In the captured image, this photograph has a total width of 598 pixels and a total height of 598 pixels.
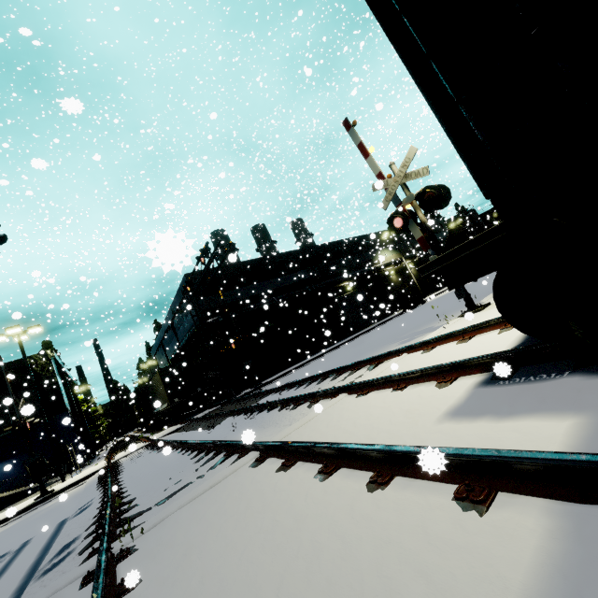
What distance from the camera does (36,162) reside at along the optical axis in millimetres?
3639

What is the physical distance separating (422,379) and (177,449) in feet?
28.8

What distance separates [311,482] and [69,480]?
21.0 metres

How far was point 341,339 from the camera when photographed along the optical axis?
3150cm

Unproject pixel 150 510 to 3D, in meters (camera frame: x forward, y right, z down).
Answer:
(4.52, -2.24, 3.20)

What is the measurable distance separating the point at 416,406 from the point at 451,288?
4.69 feet

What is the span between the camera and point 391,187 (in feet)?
30.9

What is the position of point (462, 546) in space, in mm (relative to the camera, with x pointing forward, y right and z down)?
(1453, 797, 1201)

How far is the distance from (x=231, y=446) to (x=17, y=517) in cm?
1508

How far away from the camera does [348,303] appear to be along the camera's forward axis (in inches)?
1350

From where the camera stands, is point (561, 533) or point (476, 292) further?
point (476, 292)

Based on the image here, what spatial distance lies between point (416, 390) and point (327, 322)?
2705 cm

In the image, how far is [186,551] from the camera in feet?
8.77

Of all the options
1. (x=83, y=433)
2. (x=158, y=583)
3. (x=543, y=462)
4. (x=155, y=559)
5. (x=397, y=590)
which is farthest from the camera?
(x=83, y=433)

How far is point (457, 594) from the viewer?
4.13 feet

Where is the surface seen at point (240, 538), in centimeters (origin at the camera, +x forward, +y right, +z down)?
(247, -48, 198)

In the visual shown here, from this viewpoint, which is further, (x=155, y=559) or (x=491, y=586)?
(x=155, y=559)

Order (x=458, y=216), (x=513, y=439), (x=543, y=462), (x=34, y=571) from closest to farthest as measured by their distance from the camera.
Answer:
(x=543, y=462)
(x=513, y=439)
(x=34, y=571)
(x=458, y=216)

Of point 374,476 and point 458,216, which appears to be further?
point 458,216

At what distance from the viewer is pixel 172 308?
31.4 m

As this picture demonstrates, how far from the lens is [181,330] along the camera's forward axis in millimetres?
31812

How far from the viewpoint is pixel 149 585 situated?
2424mm

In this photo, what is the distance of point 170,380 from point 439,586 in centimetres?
2327
